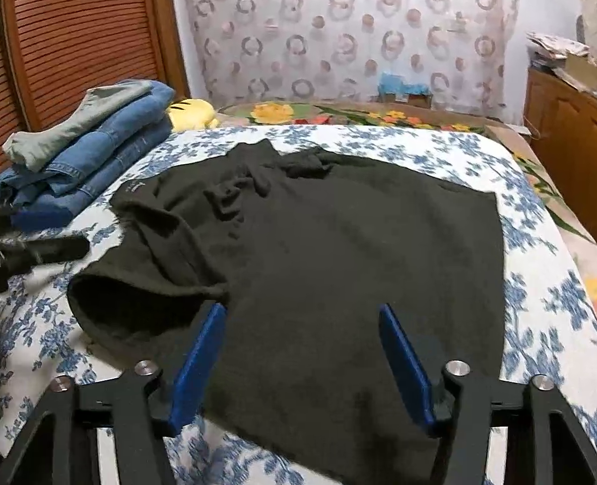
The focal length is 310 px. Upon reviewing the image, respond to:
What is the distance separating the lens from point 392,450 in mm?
118

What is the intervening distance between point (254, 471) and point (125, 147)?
0.432m

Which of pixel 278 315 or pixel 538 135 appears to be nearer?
pixel 278 315

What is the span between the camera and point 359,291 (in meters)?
0.196

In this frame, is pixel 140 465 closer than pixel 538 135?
Yes

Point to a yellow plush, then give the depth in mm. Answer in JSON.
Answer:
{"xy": [193, 114], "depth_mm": 1110}

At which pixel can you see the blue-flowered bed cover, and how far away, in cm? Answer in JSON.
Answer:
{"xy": [551, 318], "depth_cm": 16.0}

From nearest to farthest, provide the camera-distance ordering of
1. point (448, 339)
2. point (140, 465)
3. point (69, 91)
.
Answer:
point (140, 465) < point (448, 339) < point (69, 91)

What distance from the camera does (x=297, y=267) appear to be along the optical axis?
21.6 cm

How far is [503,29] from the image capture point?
131.9 cm

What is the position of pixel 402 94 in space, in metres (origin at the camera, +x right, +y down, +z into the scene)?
(0.593, -0.836, 1.633)

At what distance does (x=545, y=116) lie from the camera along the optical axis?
133.1 centimetres

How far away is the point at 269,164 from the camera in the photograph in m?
0.327

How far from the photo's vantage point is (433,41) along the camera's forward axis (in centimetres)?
153.3

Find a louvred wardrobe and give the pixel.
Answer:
(52, 11)

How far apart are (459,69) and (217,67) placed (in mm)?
1599

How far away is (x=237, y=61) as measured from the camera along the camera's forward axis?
1.922 meters

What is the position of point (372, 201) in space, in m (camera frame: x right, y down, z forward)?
(0.063, -0.035, 0.269)

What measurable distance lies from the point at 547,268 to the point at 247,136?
39.2 cm

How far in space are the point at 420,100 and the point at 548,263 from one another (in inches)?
66.48
